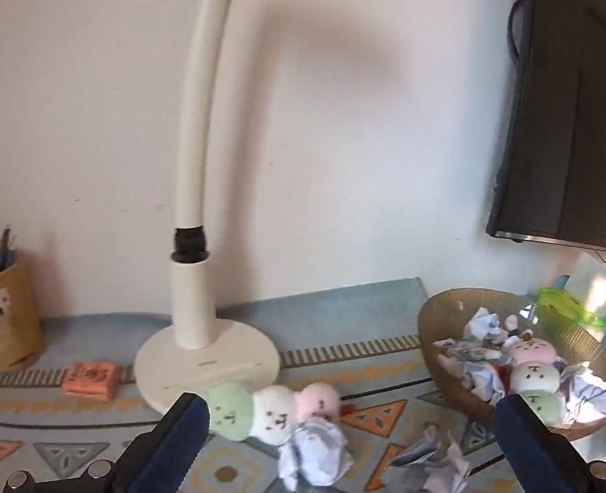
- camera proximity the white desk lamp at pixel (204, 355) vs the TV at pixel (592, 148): The white desk lamp.
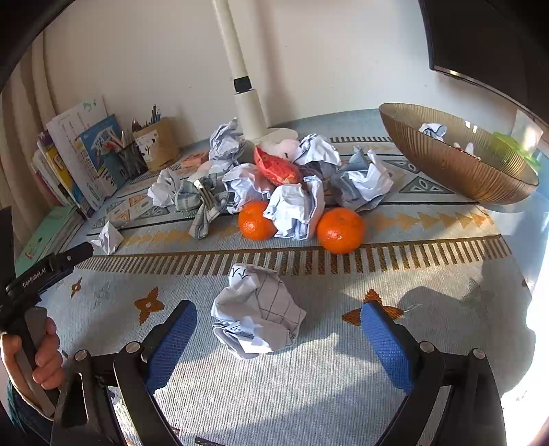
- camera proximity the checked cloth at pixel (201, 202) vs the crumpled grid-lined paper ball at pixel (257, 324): The crumpled grid-lined paper ball.
